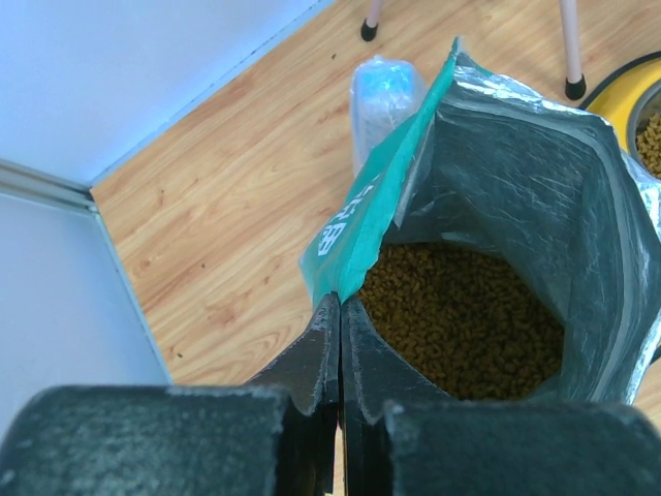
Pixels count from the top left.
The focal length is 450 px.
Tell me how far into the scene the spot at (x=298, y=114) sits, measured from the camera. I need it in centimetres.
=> 57.4 cm
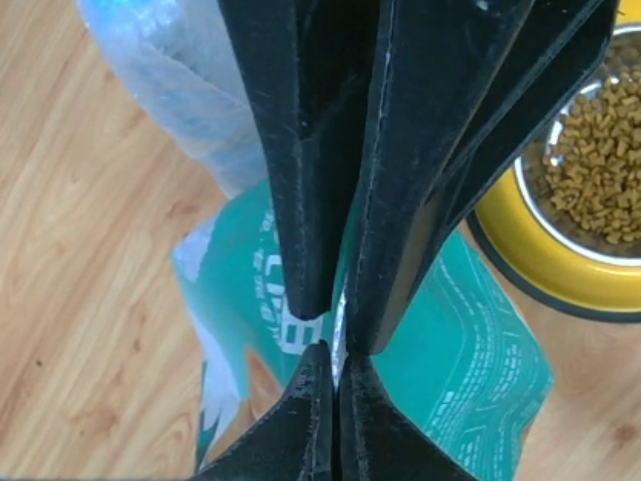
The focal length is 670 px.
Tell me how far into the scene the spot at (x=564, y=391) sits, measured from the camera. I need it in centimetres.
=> 43.5 cm
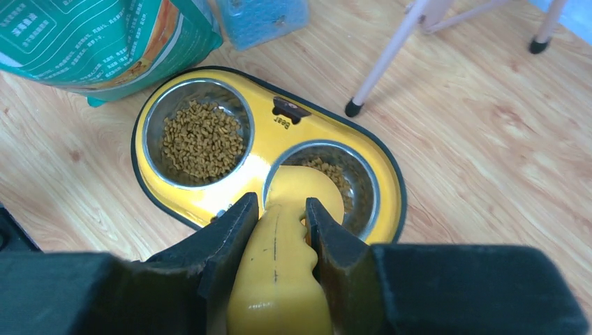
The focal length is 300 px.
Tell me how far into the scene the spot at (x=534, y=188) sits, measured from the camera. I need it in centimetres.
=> 37.3 cm
